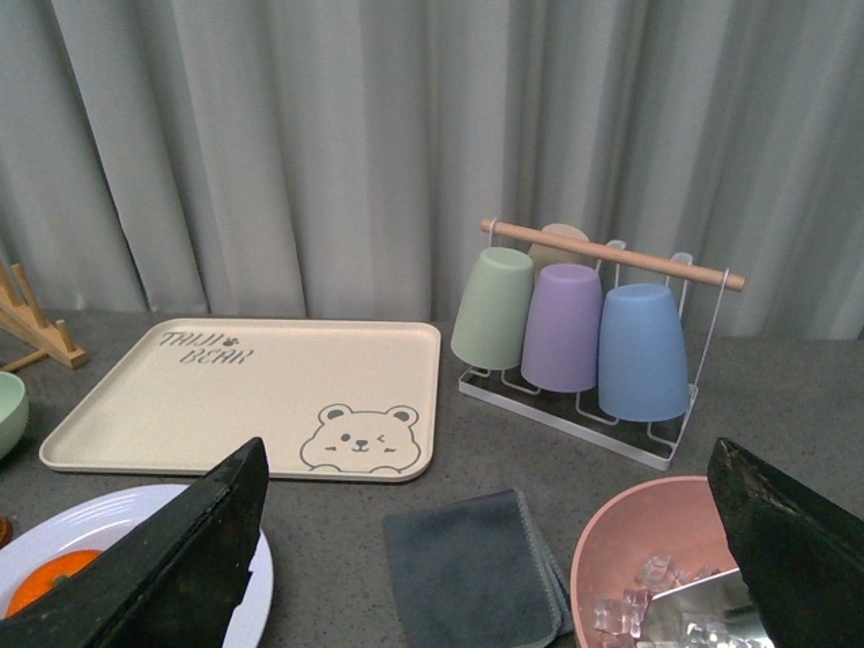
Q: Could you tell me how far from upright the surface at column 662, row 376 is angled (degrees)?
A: 19
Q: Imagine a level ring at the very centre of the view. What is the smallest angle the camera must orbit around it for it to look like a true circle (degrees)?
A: 61
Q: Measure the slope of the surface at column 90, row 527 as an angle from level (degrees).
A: 27
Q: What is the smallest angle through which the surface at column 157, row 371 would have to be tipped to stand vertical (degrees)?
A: 89
